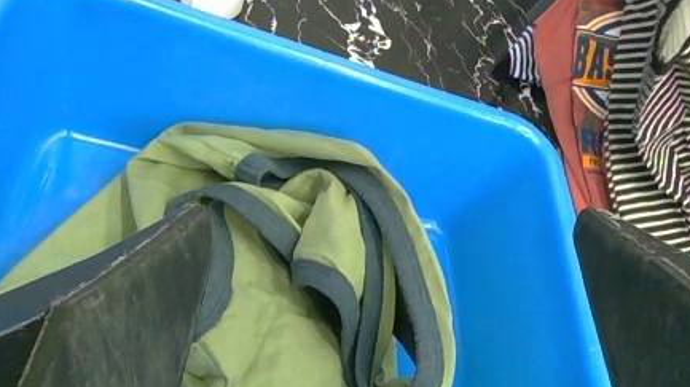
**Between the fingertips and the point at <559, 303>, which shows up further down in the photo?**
The point at <559, 303> is further down in the photo.

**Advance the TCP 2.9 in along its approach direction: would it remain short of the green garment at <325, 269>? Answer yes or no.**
Yes.

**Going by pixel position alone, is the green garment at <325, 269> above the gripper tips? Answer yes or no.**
No.

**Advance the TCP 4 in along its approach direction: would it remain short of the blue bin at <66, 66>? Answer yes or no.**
Yes.

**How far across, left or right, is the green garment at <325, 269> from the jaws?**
My estimate is 4.7 cm to the left.

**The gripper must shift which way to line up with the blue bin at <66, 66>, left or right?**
Left, no doubt.

